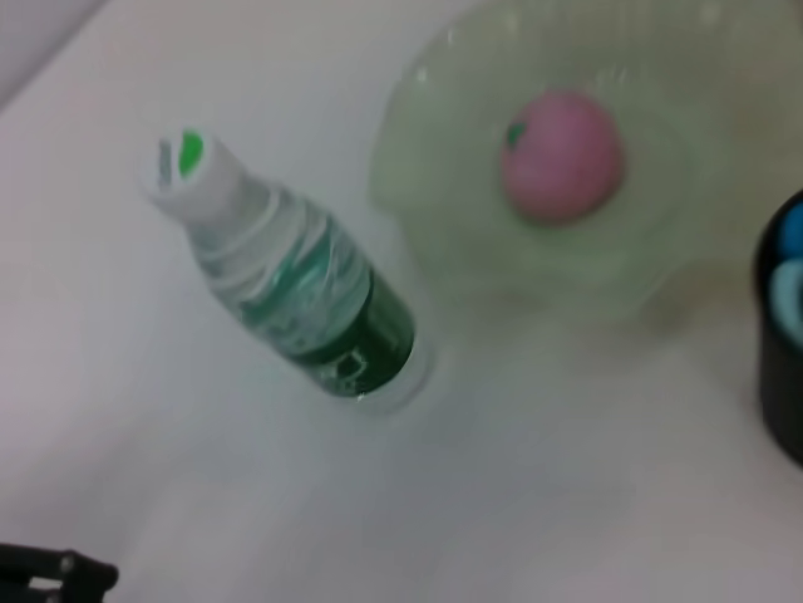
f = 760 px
Prompt: What width must the gripper clear to close on the bottle seen at column 277, row 260? Answer in centimeters.
Response: 5.6 cm

